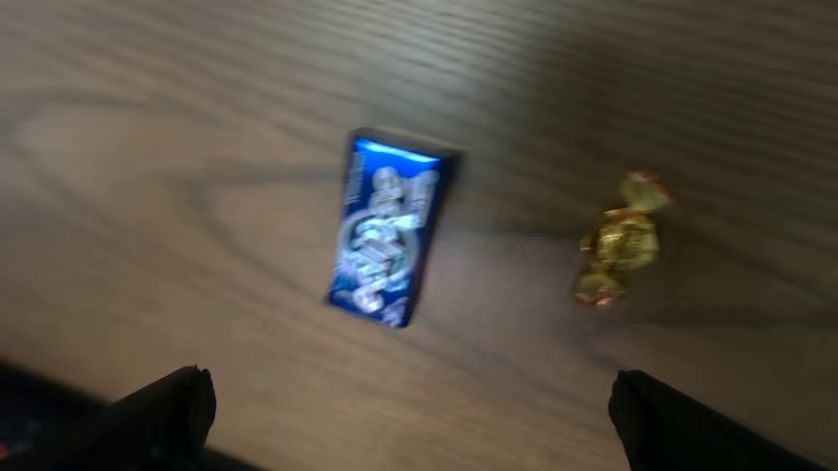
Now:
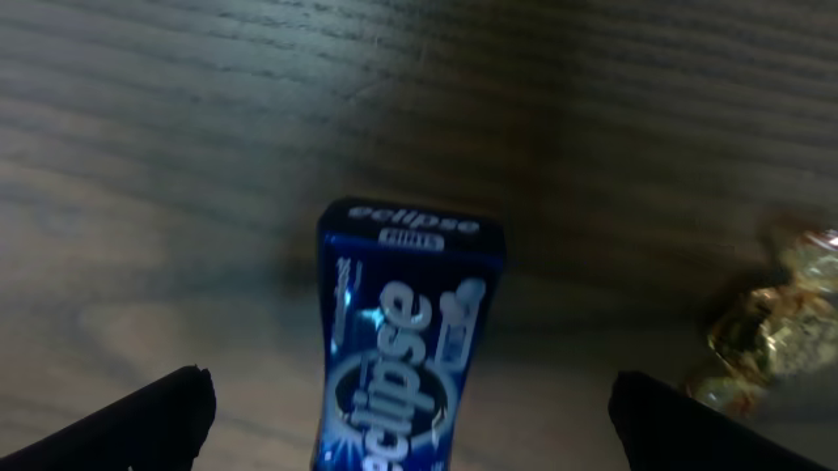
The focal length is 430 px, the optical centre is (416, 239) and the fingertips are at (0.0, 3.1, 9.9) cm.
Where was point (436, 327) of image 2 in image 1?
[407, 198]
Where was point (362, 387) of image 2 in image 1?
[358, 235]
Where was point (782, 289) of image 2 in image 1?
[623, 210]
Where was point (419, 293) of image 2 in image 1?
[397, 175]
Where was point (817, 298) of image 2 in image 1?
[641, 215]
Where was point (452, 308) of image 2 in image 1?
[418, 186]
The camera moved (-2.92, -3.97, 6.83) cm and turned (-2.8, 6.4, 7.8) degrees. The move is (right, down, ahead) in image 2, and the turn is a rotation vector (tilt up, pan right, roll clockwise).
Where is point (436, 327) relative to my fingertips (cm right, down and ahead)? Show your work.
Match in image 1: (407, 198)
Lens distortion: small
Without the rotation = (407, 198) rotated by (2.8, -6.4, -7.8) degrees = (352, 181)
Shift in y = 181 − 327 = -146 px
Pixels from centre = 181 − 239 = -58 px
Depth = (focal length × move down − pixels from centre × move ahead) / shift = (430 × (-3.97) − (-58) × 6.83) / (-146) = (-1707.1 − (-396.14)) / (-146) = -1310.96 / (-146) = 9.0 cm
Right of the camera = (x − centre x) × depth / focal length = (436 − 416) × 9.0 / 430 = 0.4 cm
Down from the camera = (y − centre y) × depth / focal length = (327 − 239) × 9.0 / 430 = 1.8 cm
From the fingertips = (right, down, depth) − fingertips = (0.4, 1.8, 9.0) − (0.0, 3.1, 9.9) = (0.4, -1.3, -0.9) cm
Would closing now pinch that exact spot? maybe
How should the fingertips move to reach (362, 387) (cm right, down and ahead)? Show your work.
Match in image 1: (358, 235)
Lens distortion: small
Without the rotation = (358, 235) rotated by (2.8, -6.4, -7.8) degrees = (307, 225)
Shift in y = 225 − 387 = -162 px
Pixels from centre = 225 − 239 = -14 px
Depth = (focal length × move down − pixels from centre × move ahead) / shift = (430 × (-3.97) − (-14) × 6.83) / (-162) = (-1707.1 − (-95.62)) / (-162) = -1611.48 / (-162) = 9.9 cm
Right of the camera = (x − centre x) × depth / focal length = (362 − 416) × 9.9 / 430 = -1.2 cm
Down from the camera = (y − centre y) × depth / focal length = (387 − 239) × 9.9 / 430 = 3.4 cm
From the fingertips = (right, down, depth) − fingertips = (-1.2, 3.4, 9.9) − (0.0, 3.1, 9.9) = (-1.2, 0.3, 0.0) cm
Would closing now pinch that exact spot? yes
